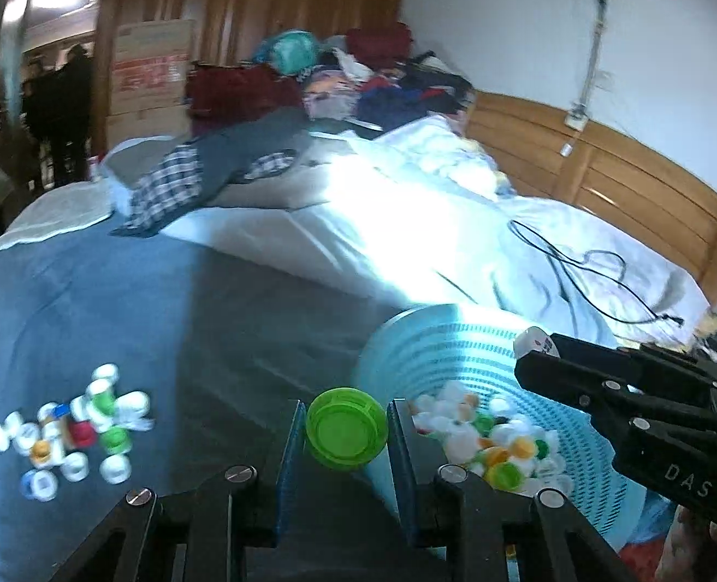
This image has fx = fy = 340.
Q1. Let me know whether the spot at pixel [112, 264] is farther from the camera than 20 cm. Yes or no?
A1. Yes

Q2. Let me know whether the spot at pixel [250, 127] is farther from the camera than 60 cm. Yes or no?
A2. Yes

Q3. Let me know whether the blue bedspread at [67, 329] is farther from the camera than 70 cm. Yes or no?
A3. No

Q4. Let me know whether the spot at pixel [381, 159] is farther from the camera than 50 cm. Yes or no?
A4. Yes

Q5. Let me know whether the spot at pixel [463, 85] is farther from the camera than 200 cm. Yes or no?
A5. No

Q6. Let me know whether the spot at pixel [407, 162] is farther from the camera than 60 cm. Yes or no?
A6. Yes

